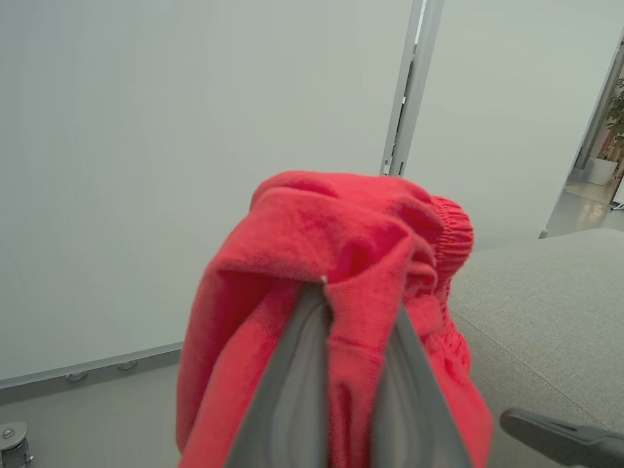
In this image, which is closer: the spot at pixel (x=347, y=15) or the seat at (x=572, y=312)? seat at (x=572, y=312)
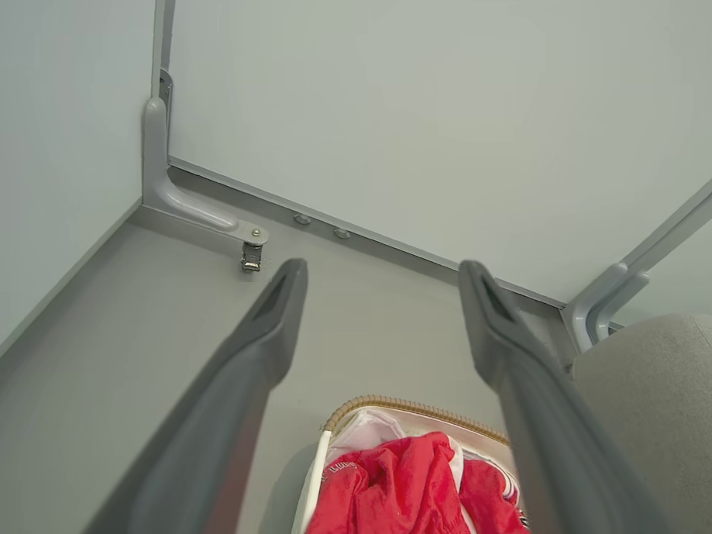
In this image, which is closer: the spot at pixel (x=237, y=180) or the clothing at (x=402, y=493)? clothing at (x=402, y=493)
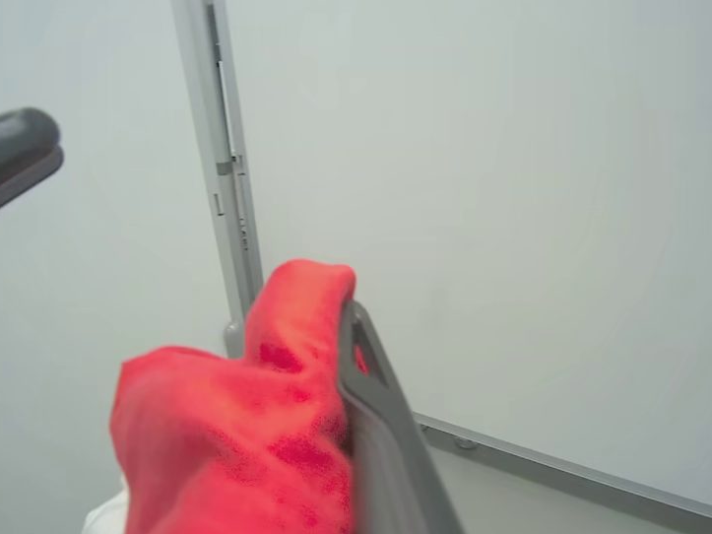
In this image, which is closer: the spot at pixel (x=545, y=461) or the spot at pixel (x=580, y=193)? spot at pixel (x=580, y=193)
